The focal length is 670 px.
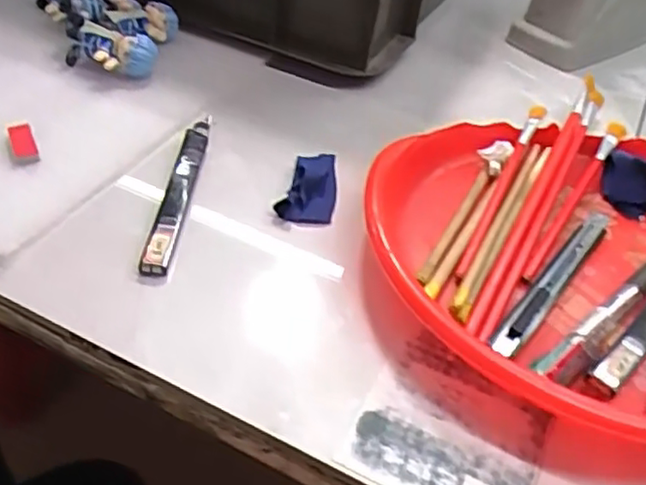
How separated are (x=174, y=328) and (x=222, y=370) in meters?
0.04

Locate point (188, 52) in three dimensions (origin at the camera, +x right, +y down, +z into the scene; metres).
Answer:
(-0.104, -0.146, 0.519)

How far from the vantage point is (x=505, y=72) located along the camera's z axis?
568 millimetres

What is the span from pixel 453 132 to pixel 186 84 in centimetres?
19.8

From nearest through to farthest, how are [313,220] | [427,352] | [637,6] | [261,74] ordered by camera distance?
[427,352], [313,220], [261,74], [637,6]

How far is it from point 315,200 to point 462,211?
0.284 ft

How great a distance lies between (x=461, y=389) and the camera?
0.32 meters

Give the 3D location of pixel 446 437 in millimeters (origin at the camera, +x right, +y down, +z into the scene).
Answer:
(55, 86, 298)

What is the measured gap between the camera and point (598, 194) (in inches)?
16.66

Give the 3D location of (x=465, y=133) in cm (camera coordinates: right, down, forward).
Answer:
(9.5, -7.2, 44.6)

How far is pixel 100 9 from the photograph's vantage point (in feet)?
1.62

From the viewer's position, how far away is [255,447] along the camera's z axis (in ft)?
0.99

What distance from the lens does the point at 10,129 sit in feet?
1.37

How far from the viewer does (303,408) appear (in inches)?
11.89

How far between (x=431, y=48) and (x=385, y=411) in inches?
14.39

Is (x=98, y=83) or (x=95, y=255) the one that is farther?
(x=98, y=83)

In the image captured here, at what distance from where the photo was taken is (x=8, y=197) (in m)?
0.38

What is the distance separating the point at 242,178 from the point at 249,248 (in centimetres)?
6.6

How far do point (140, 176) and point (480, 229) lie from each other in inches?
8.08

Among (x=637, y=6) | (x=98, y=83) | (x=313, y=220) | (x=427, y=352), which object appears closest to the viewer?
(x=427, y=352)

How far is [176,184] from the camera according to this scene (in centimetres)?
39.9

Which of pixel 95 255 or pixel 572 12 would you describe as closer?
pixel 95 255
